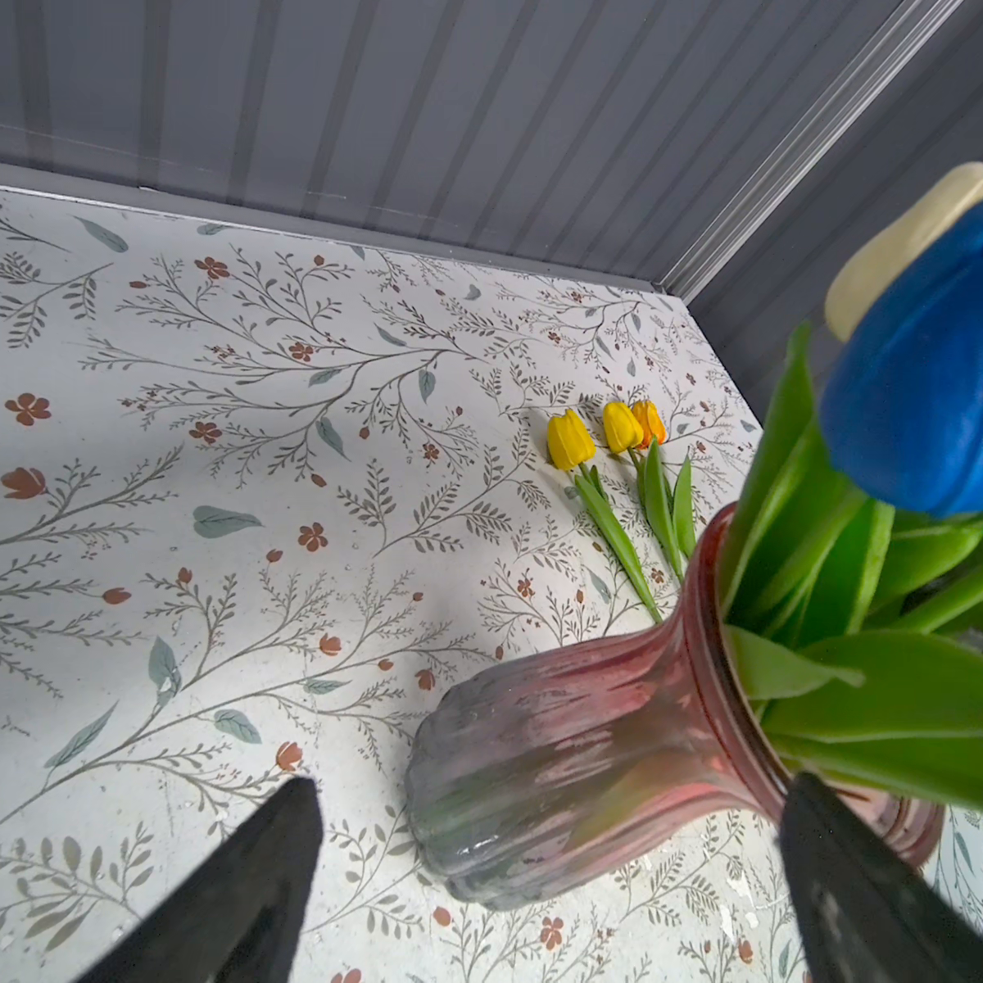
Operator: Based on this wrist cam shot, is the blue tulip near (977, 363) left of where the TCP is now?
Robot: No
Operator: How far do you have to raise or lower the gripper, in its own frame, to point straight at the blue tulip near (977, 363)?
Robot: Just 6.9 cm up.
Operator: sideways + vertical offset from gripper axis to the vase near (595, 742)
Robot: Move 1.6 cm right and 6.9 cm down.
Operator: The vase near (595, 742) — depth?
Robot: About 18.9 cm.
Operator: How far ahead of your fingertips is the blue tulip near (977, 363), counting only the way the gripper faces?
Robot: 0.9 cm forward.
